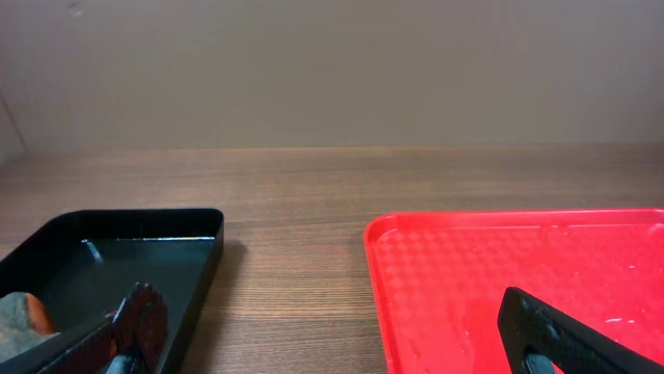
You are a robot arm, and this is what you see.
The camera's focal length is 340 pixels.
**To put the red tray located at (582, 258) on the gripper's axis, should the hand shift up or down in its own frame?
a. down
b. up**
a

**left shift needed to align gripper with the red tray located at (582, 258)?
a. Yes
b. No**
b

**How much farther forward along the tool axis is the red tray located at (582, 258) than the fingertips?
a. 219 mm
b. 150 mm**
a

